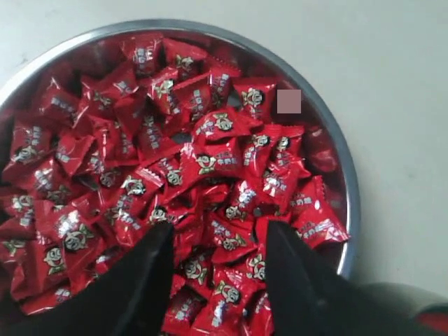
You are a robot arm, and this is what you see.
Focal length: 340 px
| hand-cam up/down offset from the tool axis to the steel bowl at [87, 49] | up by 2 inches |
| required lateral move for the steel bowl | left |
